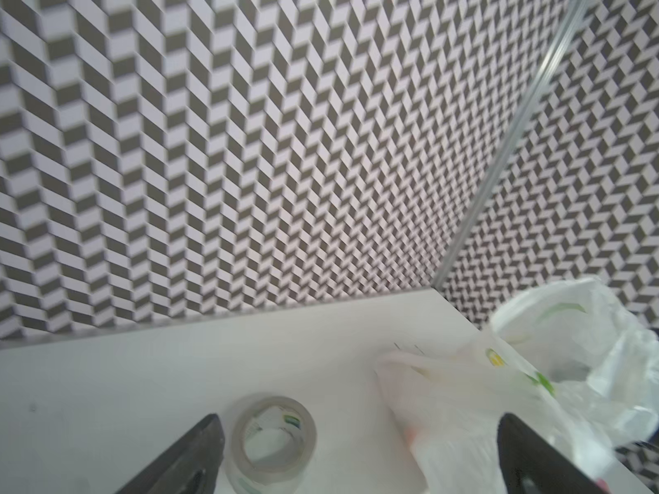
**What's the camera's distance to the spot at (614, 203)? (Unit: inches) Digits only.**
21.7

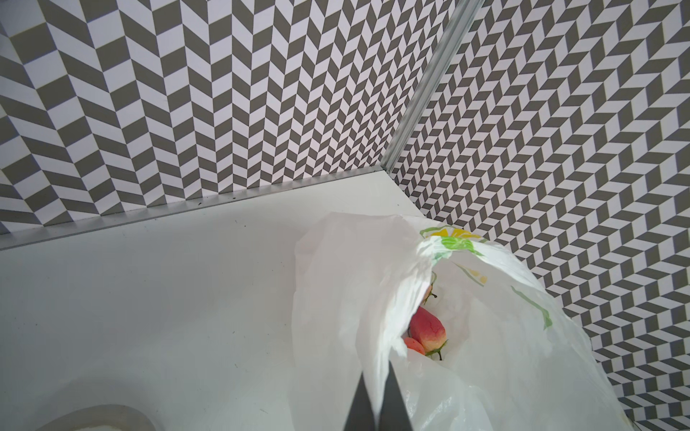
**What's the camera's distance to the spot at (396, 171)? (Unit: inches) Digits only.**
28.4

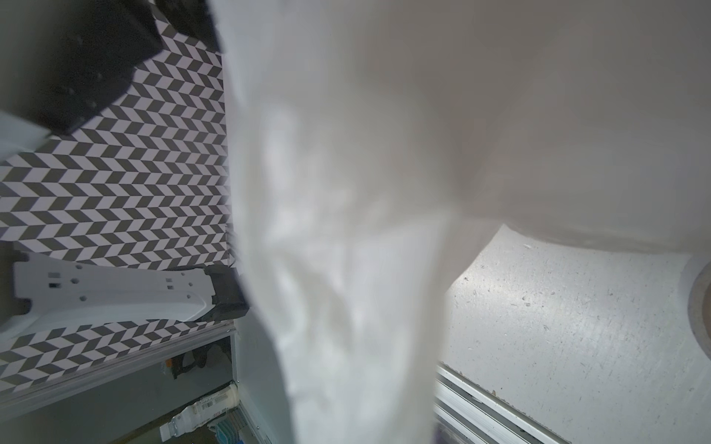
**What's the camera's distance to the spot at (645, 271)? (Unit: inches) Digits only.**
6.3

